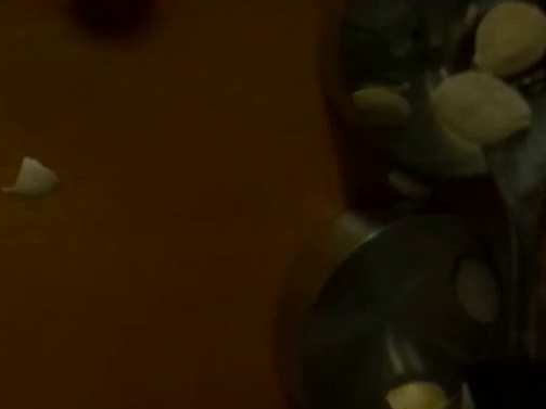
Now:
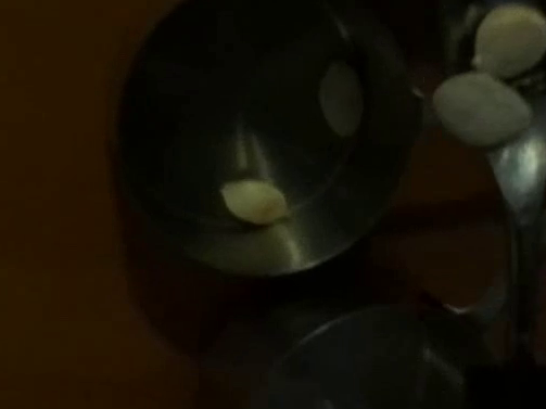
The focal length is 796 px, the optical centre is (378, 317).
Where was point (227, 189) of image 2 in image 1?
[390, 400]
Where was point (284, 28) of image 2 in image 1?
[416, 252]
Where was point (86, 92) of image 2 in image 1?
[252, 346]
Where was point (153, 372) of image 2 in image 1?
out of view
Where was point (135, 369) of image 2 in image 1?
out of view
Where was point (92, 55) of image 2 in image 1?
[253, 314]
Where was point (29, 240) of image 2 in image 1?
out of view
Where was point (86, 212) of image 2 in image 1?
out of view
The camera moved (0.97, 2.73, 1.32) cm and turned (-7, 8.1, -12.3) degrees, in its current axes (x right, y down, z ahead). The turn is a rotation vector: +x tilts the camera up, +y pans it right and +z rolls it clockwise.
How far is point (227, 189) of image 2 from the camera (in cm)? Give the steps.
In image 1: (390, 400)
Lens distortion: small
With the camera's turn undone = (390, 400) rotated by (7, -8.1, 12.3) degrees = (270, 292)
Parallax in y = 292 - 189 = 103 px
Pixels from centre = 292 - 317 = -25 px
Depth = (focal length × move down - pixels from centre × move ahead) / parallax = (796 × 2.73 - (-25) × 1.32) / 103 = (2173.08 - (-33)) / 103 = 2206.08 / 103 = 21.4 cm
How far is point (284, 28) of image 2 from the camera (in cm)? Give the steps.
In image 1: (416, 252)
Lens distortion: small
With the camera's turn undone = (416, 252) rotated by (7, -8.1, 12.3) degrees = (327, 151)
Parallax in y = 151 - 28 = 123 px
Pixels from centre = 151 - 317 = -166 px
Depth = (focal length × move down - pixels from centre × move ahead) / parallax = (796 × 2.73 - (-166) × 1.32) / 123 = (2173.08 - (-219.12)) / 123 = 2392.2 / 123 = 19.4 cm
